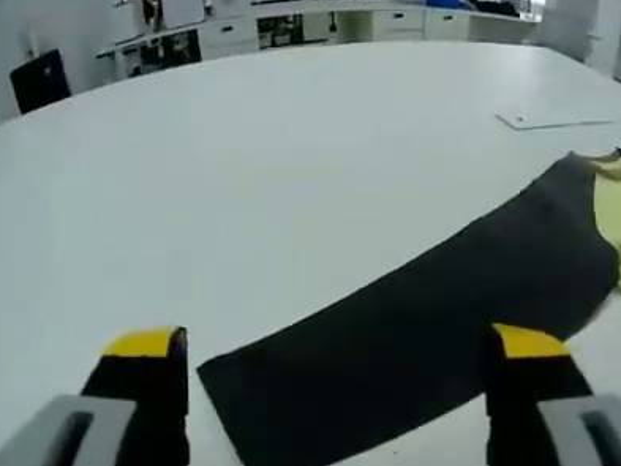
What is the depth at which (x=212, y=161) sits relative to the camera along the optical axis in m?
0.377

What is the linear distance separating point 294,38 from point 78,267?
4691mm

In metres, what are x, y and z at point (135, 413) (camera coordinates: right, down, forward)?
(-0.044, 0.046, 0.066)

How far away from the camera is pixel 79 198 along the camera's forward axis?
346 mm

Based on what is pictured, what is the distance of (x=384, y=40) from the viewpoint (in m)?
1.968

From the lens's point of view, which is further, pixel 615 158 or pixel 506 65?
pixel 506 65

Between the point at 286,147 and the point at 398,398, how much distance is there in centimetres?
30.6

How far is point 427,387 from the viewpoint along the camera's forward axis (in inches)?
6.72

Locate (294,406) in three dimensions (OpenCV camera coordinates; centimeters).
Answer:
(-1.0, 9.9, 17.2)

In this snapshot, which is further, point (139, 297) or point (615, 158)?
point (615, 158)

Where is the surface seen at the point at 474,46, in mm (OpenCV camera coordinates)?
(506, -564, 818)

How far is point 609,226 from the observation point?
0.232 m

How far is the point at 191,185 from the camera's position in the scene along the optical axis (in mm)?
344

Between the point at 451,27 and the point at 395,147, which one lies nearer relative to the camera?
the point at 395,147

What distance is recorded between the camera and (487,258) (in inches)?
9.26

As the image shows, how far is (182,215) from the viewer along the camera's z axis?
0.306m

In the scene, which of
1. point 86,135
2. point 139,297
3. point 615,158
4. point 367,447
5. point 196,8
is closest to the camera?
point 367,447

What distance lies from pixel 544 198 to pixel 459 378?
8.59 inches

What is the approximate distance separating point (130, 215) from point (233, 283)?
0.157 metres

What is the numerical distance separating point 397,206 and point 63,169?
48.8 cm

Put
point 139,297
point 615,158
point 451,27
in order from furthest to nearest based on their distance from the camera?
point 451,27 → point 615,158 → point 139,297

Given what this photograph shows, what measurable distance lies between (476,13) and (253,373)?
8.961 ft

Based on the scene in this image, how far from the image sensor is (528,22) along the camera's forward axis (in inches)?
78.45
